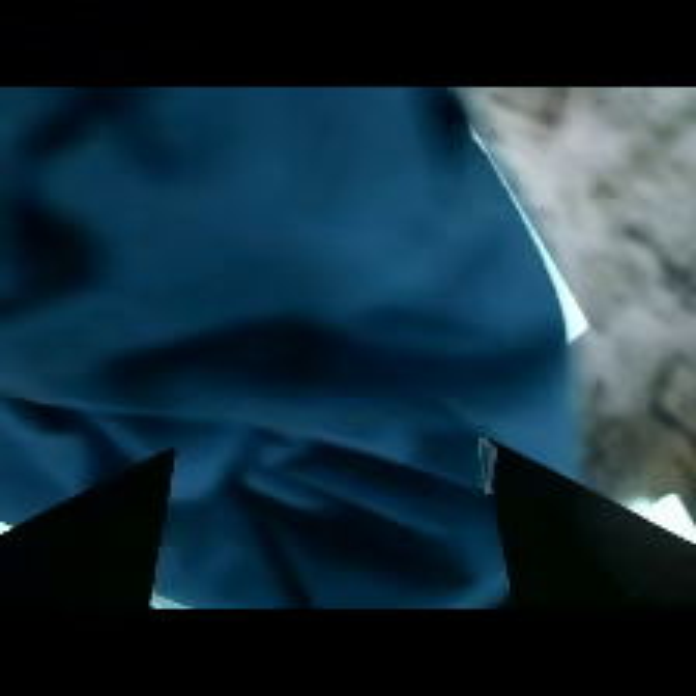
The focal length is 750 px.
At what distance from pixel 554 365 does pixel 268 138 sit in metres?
0.16

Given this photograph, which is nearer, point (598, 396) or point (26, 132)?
point (26, 132)

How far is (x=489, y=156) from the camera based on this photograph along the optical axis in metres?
0.28

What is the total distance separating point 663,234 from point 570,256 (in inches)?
1.71

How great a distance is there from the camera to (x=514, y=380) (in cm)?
32.3

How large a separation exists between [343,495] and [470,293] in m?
0.10

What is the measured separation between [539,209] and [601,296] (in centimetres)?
5.2

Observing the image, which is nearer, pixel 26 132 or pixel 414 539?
pixel 26 132

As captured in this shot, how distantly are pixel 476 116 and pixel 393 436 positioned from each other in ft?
0.43

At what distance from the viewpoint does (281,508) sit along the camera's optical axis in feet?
1.05

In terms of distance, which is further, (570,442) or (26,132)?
(570,442)

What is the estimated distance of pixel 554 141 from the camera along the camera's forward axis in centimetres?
28.6

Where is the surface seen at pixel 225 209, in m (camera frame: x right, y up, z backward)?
(-0.035, 0.054, -0.266)

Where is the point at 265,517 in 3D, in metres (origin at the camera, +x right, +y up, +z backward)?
(-0.025, -0.068, -0.320)

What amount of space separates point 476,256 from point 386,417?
3.00 inches

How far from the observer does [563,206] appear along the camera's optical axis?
29.8 cm

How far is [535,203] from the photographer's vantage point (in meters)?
0.29

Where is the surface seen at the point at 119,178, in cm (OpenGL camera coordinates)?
(-7.0, 6.2, -25.4)

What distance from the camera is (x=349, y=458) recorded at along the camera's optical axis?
319mm

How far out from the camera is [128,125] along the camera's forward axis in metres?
0.25

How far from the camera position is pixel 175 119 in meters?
0.25
